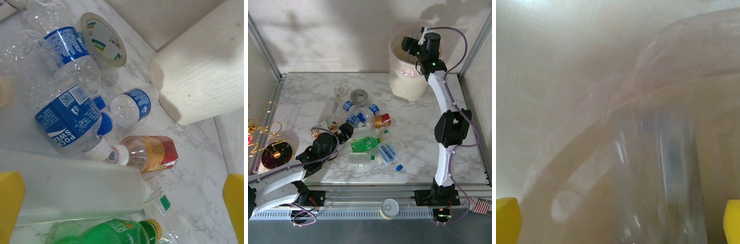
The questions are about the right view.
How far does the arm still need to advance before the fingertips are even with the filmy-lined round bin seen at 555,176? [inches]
3.4 in
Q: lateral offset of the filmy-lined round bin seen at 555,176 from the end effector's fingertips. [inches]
Left: 2.1 in
